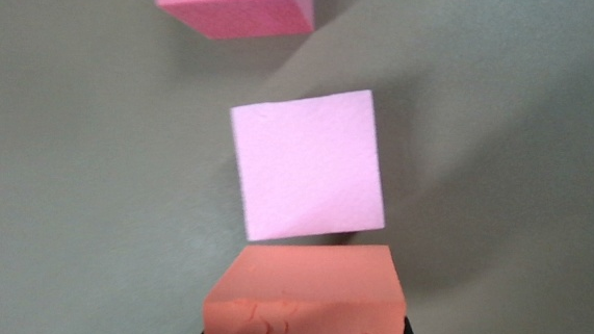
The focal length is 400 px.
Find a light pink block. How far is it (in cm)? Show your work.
Position in the image: (306, 152)
Edge pixels: (240, 175), (376, 158)
Apparent size = sqrt((376 - 240)**2 + (175 - 158)**2) = 137 px
Actual size ~ 5.9 cm
Distance from the camera = focal length * actual size / apparent size = 400 * 5.9 / 137 = 17.2 cm
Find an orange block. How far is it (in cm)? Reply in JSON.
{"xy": [304, 322], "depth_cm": 12.3}
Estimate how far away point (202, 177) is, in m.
0.242
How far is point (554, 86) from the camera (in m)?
0.219
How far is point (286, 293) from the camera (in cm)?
12.8
